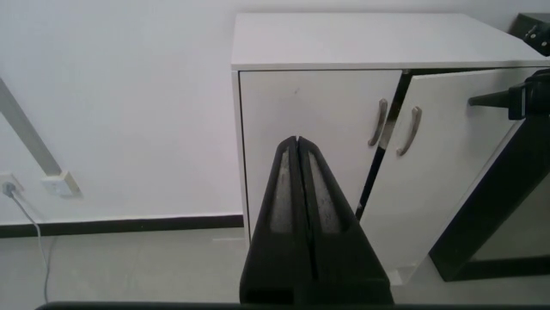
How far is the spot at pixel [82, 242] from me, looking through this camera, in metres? 0.964 meters
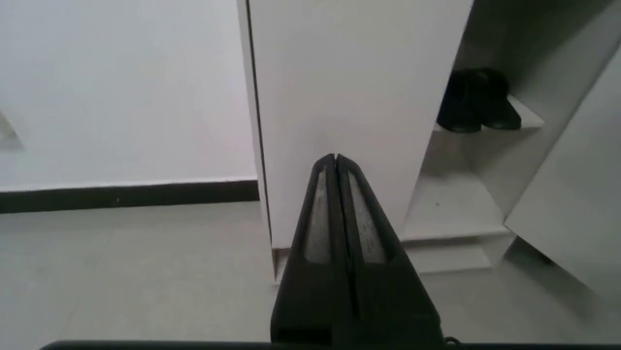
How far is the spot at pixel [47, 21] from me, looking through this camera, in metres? 0.525 meters
